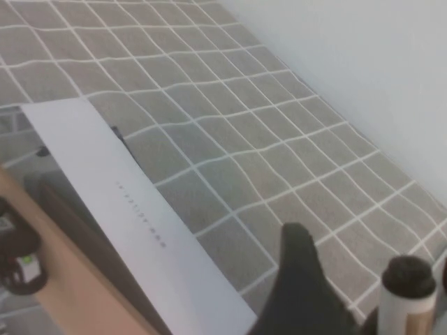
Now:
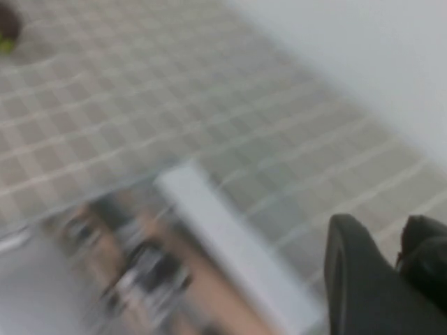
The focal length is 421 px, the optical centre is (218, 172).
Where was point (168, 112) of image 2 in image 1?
[54, 39]
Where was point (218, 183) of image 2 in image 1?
[121, 137]
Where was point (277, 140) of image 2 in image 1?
[206, 101]
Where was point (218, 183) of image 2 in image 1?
[120, 136]
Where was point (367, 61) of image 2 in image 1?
[315, 29]
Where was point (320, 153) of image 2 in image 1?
[259, 124]
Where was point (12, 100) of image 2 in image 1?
out of view
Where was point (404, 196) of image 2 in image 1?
[357, 186]
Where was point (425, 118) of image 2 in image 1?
[378, 102]
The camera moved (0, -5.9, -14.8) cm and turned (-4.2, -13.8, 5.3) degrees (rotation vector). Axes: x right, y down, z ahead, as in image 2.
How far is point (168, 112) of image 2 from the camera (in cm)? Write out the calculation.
Match in image 1: (54, 39)
Lens distortion: small
Without the rotation = (54, 39) rotated by (4.2, 13.8, -5.3) degrees = (148, 25)
Shift in y = 25 - 112 = -87 px
Pixels from centre = 25 - 172 = -147 px
Depth = (focal length · move down - pixels from centre · move ahead) / shift = (421 · (-5.9) - (-147) · (-14.8)) / (-87) = (-2483.9 - 2175.6) / (-87) = -4659.5 / (-87) = 53.6 cm
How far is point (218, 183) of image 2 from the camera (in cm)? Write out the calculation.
Match in image 1: (121, 137)
Lens distortion: small
Without the rotation = (121, 137) rotated by (4.2, 13.8, -5.3) degrees = (219, 111)
Shift in y = 111 - 183 = -72 px
Pixels from centre = 111 - 172 = -61 px
Depth = (focal length · move down - pixels from centre · move ahead) / shift = (421 · (-5.9) - (-61) · (-14.8)) / (-72) = (-2483.9 - 902.8) / (-72) = -3386.7 / (-72) = 47.0 cm
